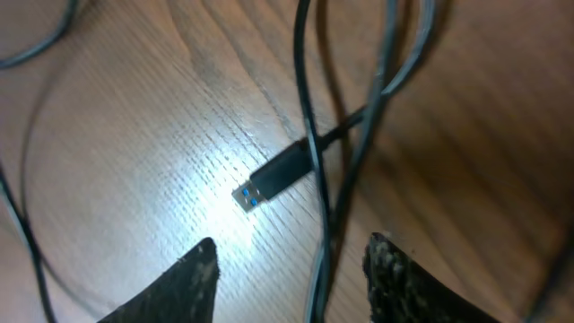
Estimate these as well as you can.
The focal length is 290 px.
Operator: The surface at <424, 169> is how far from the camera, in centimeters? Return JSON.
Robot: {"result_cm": 12.4}
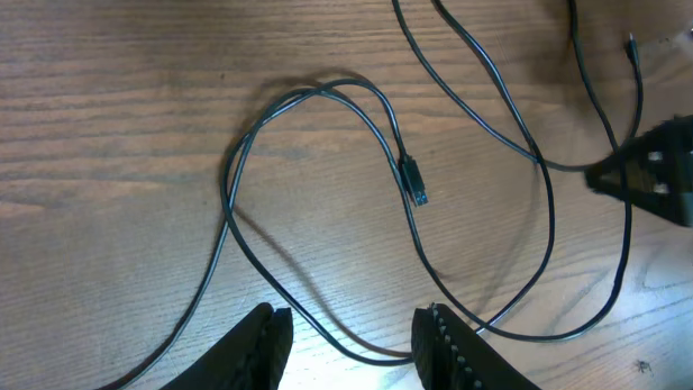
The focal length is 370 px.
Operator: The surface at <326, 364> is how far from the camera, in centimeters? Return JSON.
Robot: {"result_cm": 29.8}
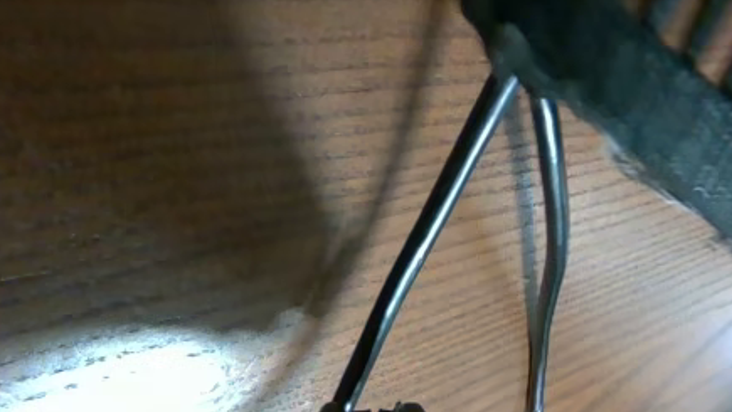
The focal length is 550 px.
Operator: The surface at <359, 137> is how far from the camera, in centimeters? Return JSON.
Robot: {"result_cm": 9.4}
